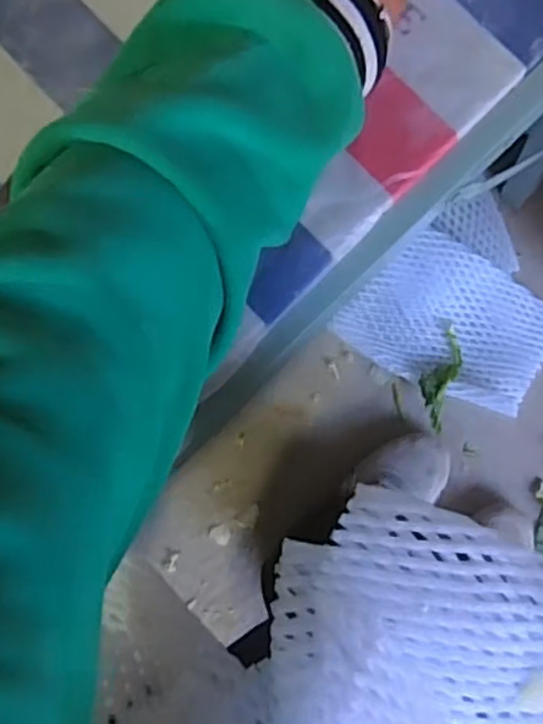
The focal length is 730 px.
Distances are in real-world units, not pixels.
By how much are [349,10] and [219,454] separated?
1.894 feet

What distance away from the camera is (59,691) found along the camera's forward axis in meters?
0.207

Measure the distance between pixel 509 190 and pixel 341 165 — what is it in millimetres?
485

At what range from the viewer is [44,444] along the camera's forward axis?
0.218m

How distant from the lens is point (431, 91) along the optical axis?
0.478m

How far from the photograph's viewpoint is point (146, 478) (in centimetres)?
28.5

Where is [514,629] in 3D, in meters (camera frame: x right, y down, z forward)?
(0.116, 0.127, 0.331)

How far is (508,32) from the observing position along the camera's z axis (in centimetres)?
48.0

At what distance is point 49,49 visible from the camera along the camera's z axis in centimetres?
50.3

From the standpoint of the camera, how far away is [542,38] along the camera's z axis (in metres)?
0.476

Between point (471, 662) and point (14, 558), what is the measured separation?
0.725ft

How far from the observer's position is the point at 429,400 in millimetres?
808

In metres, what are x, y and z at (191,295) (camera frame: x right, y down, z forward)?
(-0.031, -0.026, 0.304)

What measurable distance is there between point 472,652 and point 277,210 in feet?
0.731

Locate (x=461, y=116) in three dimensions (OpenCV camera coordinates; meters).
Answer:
(0.126, -0.159, 0.473)

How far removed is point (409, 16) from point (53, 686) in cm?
45.1

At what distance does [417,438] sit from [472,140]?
0.411m

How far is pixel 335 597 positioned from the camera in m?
0.326
